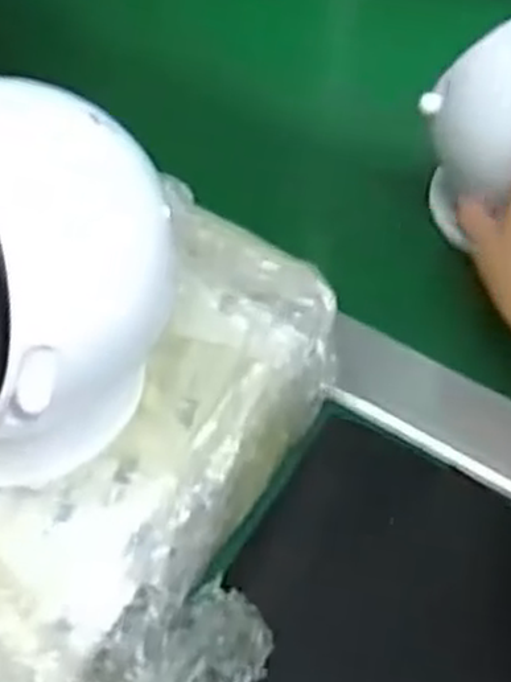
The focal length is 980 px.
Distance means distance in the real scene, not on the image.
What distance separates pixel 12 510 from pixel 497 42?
0.268 m

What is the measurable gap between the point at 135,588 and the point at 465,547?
13.4 cm

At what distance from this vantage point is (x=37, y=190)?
0.882 ft

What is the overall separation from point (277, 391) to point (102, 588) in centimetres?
8.4

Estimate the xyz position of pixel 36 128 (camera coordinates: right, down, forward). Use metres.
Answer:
(-0.062, -0.060, 0.276)

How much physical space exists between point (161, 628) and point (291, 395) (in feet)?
0.286

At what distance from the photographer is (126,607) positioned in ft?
1.086

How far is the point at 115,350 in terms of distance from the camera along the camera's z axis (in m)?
0.307

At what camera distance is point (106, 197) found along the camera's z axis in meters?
0.284

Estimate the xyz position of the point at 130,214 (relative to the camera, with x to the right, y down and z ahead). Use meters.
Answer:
(-0.037, -0.038, 0.289)

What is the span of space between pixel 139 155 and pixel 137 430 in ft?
0.358

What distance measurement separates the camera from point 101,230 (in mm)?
281

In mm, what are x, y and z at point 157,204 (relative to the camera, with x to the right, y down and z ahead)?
(-30, -42, 299)

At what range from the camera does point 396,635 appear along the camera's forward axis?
37.5cm

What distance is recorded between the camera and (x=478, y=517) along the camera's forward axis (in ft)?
1.305

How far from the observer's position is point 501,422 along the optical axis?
0.436m

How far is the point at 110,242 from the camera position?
0.933ft
